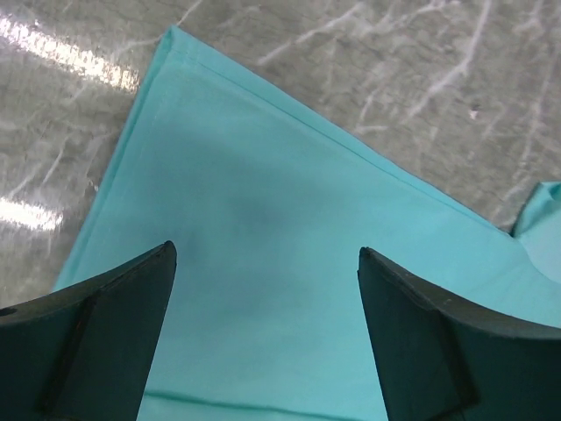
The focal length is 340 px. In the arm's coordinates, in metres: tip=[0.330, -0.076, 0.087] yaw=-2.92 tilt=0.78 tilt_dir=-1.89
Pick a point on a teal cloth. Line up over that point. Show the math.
Teal cloth: at (267, 197)
Going straight down, the gripper lands at: (217, 216)
Gap right in the image ~ 0.035 m
Gap up in the image ~ 0.009 m
Image right, in the arm's axes = (cos(yaw), sin(yaw)) = (cos(-2.92), sin(-2.92)) = (-0.976, -0.220)
Image up, in the arm's axes = (-sin(yaw), cos(yaw)) = (0.220, -0.976)
Move = gap right * image right + gap up * image up = 0.035 * (-0.976, -0.220) + 0.009 * (0.220, -0.976) = (-0.032, -0.016) m
New position = tip + move = (0.330, -0.076) + (-0.032, -0.016) = (0.298, -0.092) m
Distance to move = sqrt((-0.032)**2 + (-0.016)**2) = 0.036 m
Lined up to begin with (within 0.02 m)? 0.036 >= 0.02, so no
